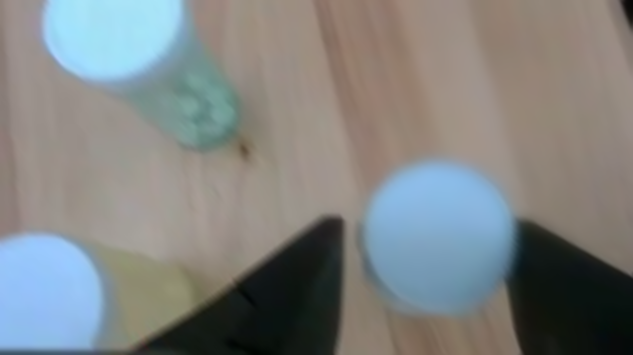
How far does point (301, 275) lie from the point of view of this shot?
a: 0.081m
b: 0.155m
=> a
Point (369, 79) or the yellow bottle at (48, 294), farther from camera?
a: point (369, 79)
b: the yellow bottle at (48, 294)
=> a
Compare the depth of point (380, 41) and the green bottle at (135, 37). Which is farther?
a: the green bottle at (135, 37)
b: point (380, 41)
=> b
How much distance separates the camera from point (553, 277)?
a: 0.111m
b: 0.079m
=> b
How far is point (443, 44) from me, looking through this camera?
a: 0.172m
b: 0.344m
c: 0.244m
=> a
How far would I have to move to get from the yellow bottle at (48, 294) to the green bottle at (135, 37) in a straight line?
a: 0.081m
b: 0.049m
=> b
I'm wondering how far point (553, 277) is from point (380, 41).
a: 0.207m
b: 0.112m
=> b
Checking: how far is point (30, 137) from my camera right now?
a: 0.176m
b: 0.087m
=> a
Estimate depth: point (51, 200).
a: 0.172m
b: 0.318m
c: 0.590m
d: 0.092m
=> a
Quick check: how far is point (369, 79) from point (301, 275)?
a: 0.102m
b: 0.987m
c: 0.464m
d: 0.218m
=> a
